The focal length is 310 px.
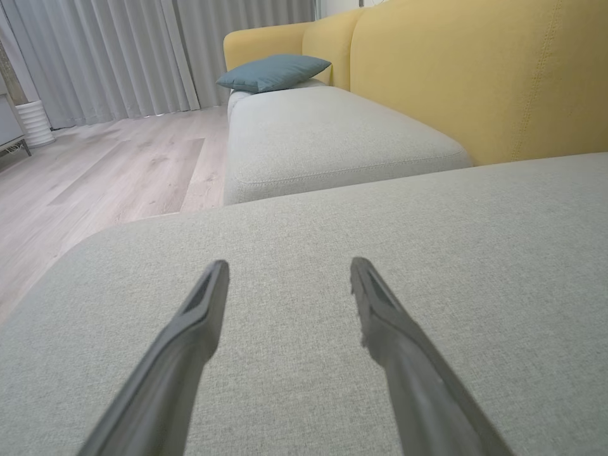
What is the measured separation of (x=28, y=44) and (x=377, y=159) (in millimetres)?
4045

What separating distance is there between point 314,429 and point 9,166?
3060 millimetres

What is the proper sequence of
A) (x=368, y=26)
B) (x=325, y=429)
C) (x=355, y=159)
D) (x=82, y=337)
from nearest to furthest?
(x=325, y=429)
(x=82, y=337)
(x=355, y=159)
(x=368, y=26)

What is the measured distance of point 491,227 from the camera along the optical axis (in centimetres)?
34.0

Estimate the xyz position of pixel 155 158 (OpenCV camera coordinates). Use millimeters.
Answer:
(-984, -464, 2013)

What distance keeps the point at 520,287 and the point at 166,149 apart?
2293 millimetres

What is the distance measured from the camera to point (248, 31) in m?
2.60

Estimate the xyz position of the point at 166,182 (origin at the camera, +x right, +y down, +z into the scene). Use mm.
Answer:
(-728, -240, 1607)

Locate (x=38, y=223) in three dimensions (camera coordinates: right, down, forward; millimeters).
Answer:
(-1201, -24, 1313)

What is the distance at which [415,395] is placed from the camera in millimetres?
62

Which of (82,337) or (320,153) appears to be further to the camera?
(320,153)

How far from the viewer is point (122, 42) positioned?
3.08 metres

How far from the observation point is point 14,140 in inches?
88.49

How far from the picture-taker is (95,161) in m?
2.08

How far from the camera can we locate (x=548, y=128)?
631mm

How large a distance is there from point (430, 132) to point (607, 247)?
54.9cm

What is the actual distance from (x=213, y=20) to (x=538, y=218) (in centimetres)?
373.4

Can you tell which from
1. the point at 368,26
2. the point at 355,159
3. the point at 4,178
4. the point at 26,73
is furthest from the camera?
the point at 26,73

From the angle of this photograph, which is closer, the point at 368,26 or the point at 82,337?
the point at 82,337

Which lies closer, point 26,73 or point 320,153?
point 320,153

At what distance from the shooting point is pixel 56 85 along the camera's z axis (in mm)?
3129

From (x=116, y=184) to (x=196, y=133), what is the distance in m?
0.99

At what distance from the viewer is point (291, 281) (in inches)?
11.65
